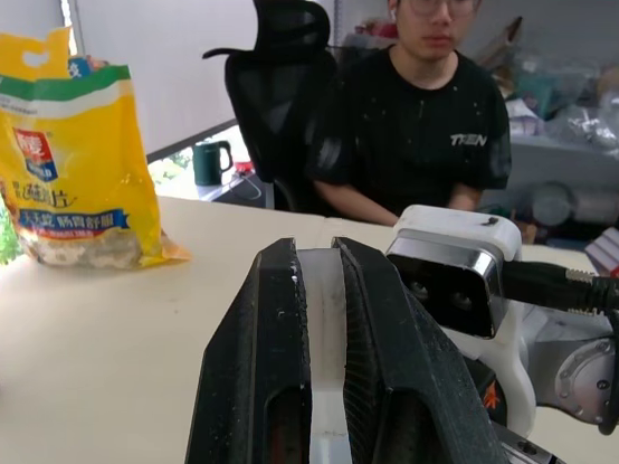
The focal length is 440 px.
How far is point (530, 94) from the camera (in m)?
1.382
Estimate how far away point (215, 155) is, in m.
1.608
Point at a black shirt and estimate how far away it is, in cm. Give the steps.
Location: (390, 139)
Endpoints: (316, 126), (509, 141)
Apparent size = sqrt((509 - 316)^2 + (141 - 126)^2) = 194 px
Physical size: about 43.9 cm
Distance from the camera = focal length * physical size / apparent size = 440 * 43.9 / 194 = 99.6 cm
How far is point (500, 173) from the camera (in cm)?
98.5
